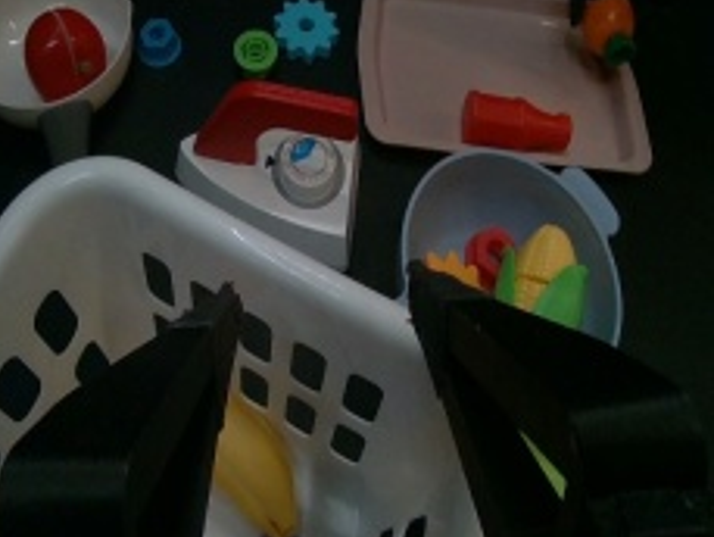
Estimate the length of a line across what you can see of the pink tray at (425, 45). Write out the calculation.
True size ≈ 23.9 cm
Edges: (359, 55), (638, 89)
Size in pixels = sqrt((638 - 359)^2 + (89 - 55)^2) = 281 px
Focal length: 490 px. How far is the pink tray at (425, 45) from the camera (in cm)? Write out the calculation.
Depth = focal length * true size / size in pixels = 490 * 23.9 / 281 = 41.7 cm
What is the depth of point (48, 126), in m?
0.343
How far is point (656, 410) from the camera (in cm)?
5.6
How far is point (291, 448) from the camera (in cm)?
26.6
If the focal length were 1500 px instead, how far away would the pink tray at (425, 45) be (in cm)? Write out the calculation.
Depth = focal length * true size / size in pixels = 1500 * 23.9 / 281 = 127.6 cm
